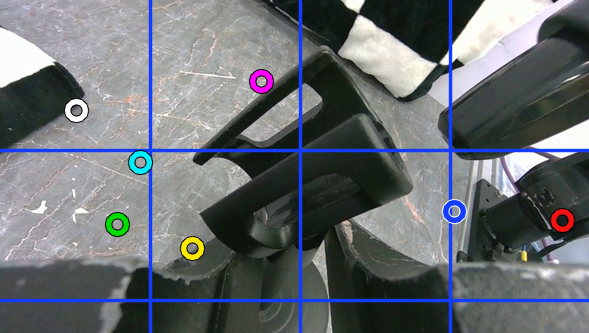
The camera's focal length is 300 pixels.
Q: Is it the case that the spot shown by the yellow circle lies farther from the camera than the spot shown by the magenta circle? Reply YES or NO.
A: NO
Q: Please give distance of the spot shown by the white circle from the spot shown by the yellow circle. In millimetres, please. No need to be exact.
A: 170
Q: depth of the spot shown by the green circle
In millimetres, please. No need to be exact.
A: 236
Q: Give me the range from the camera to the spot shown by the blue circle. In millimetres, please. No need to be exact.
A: 429
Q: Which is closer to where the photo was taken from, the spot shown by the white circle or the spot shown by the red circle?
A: spot shown by the white circle
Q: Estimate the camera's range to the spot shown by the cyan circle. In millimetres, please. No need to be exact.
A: 274
